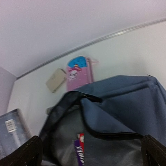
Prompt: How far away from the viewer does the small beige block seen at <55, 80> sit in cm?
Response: about 50.4cm

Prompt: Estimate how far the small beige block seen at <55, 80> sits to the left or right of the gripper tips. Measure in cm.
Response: 16.3cm left

